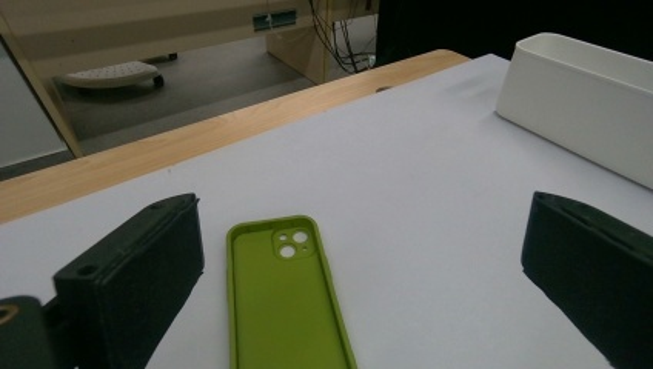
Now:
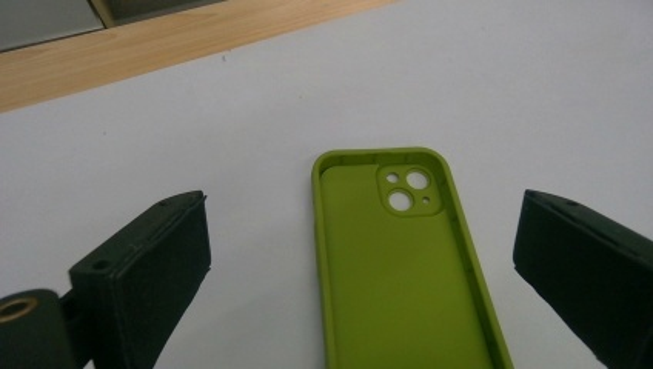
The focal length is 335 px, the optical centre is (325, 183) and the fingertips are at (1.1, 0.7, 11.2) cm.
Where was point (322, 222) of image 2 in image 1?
[232, 271]
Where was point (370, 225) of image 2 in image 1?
[266, 268]
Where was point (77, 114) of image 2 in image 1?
[60, 219]
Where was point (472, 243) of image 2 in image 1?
[329, 271]
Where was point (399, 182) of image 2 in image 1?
[287, 239]
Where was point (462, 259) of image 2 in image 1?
[325, 285]
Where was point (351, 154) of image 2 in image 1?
[254, 224]
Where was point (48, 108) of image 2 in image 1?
[37, 217]
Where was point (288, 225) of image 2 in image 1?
[209, 278]
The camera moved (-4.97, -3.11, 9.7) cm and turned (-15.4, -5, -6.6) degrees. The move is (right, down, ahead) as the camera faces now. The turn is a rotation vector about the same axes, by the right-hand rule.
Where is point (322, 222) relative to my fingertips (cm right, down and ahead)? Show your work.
In image 1: (232, 271)
Lens distortion: small
With the camera's turn undone = (232, 271) rotated by (15.4, 5, 6.6) degrees = (261, 169)
Disparity in x = 261 - 322 = -61 px
Pixels from centre = 261 - 325 = -64 px
Depth = (focal length * move right - pixels from centre * move ahead) / disparity = (335 * (-4.97) - (-64) * 9.7) / (-61) = (-1664.95 - (-620.8)) / (-61) = -1044.15 / (-61) = 17.1 cm
Right of the camera = (x - centre x) * depth / focal length = (322 - 325) * 17.1 / 335 = -0.2 cm
Down from the camera = (y - centre y) * depth / focal length = (222 - 183) * 17.1 / 335 = 2.0 cm
Offset = (right, down, depth) - fingertips = (-0.2, 2.0, 17.1) - (1.1, 0.7, 11.2) = (-1.3, 1.3, 5.9) cm
Between the fingers? no
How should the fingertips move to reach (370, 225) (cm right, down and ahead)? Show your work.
In image 1: (266, 268)
Lens distortion: small
With the camera's turn undone = (266, 268) rotated by (15.4, 5, 6.6) degrees = (293, 171)
Disparity in x = 293 - 370 = -77 px
Pixels from centre = 293 - 325 = -32 px
Depth = (focal length * move right - pixels from centre * move ahead) / disparity = (335 * (-4.97) - (-32) * 9.7) / (-77) = (-1664.95 - (-310.4)) / (-77) = -1354.55 / (-77) = 17.6 cm
Right of the camera = (x - centre x) * depth / focal length = (370 - 325) * 17.6 / 335 = 2.4 cm
Down from the camera = (y - centre y) * depth / focal length = (225 - 183) * 17.6 / 335 = 2.2 cm
Offset = (right, down, depth) - fingertips = (2.4, 2.2, 17.6) - (1.1, 0.7, 11.2) = (1.3, 1.5, 6.4) cm
Between the fingers? no
